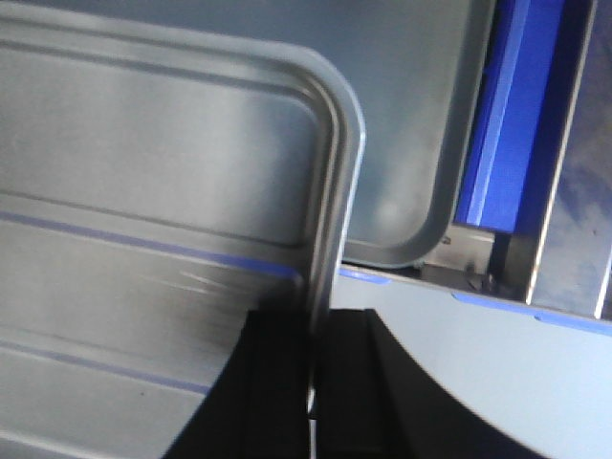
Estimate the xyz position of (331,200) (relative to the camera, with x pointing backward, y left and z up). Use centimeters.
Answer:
(-11.6, -0.7, 0.3)

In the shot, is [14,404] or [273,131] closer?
[273,131]

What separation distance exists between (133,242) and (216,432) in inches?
3.08

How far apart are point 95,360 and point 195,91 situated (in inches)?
3.40

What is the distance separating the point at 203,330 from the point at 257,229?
0.114 ft

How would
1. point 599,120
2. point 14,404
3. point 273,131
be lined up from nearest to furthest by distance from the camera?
1. point 273,131
2. point 14,404
3. point 599,120

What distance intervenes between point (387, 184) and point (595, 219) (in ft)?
0.325

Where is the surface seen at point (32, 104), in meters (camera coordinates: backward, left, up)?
(-0.132, 0.075, 0.030)

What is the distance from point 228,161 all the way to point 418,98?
155 millimetres

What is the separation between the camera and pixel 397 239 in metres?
0.250

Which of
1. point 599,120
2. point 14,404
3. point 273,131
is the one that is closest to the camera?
point 273,131

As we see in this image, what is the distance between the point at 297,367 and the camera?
0.295ft

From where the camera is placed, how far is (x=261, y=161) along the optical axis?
0.405 feet

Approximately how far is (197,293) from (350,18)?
0.182m

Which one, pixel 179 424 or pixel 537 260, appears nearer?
pixel 179 424

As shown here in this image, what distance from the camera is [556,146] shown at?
0.229m

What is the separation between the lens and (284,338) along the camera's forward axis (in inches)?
3.96

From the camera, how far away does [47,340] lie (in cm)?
14.6

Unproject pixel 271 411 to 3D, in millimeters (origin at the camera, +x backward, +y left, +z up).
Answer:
(-76, 5, -32)

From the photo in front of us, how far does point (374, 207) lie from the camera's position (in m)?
0.250

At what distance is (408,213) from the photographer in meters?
0.250

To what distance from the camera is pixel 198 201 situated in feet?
0.425

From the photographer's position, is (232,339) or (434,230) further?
(434,230)
